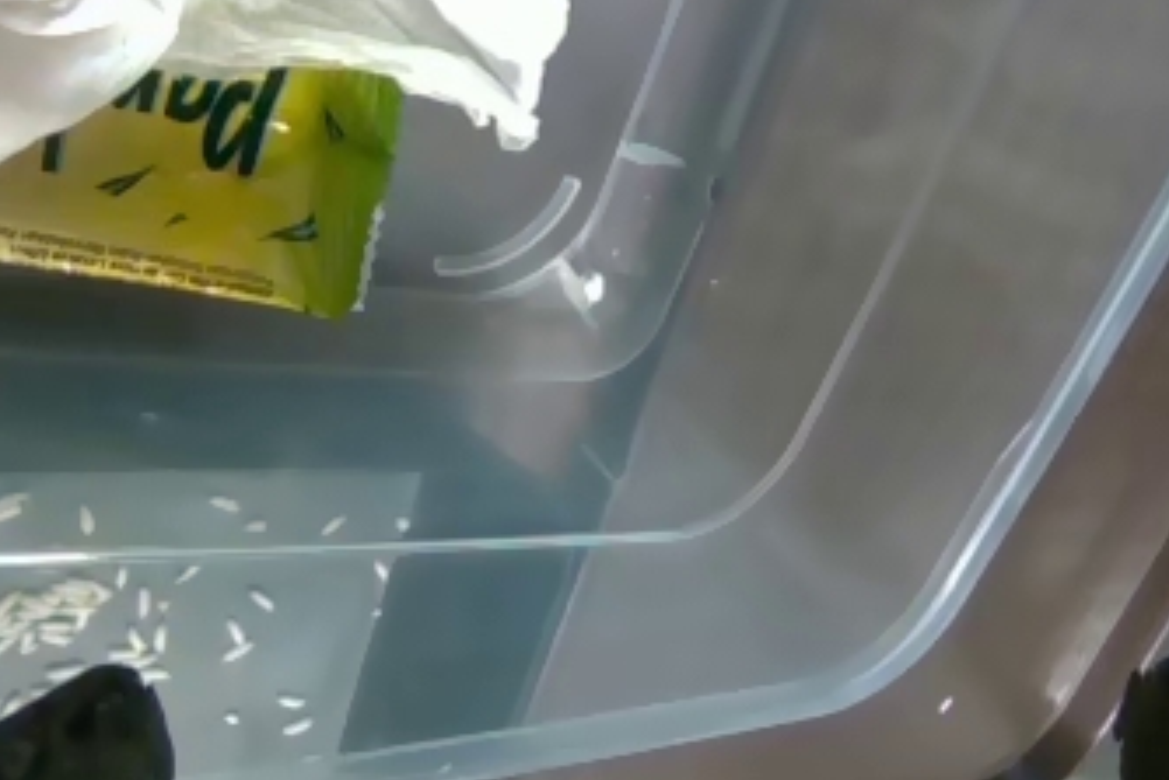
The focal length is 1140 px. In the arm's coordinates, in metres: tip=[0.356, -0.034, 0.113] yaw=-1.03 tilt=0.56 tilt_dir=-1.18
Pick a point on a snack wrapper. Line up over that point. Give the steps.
Snack wrapper: at (211, 190)
Where the gripper would land: (309, 289)
Gap right in the image ≈ -0.010 m
Gap up in the image ≈ 0.015 m
Image right, in the arm's axes = (cos(yaw), sin(yaw)) = (cos(-1.03), sin(-1.03)) = (0.515, -0.857)
Image up, in the arm's axes = (-sin(yaw), cos(yaw)) = (0.857, 0.515)
Move = gap right · image right + gap up · image up = -0.010 · (0.515, -0.857) + 0.015 · (0.857, 0.515) = (0.008, 0.016) m
Goal = tip + move = (0.356, -0.034) + (0.008, 0.016) = (0.364, -0.018) m
Length of the move = √(0.008² + 0.016²) = 0.018 m
Already lined up (within 0.02 m)? 0.018 < 0.02, so yes
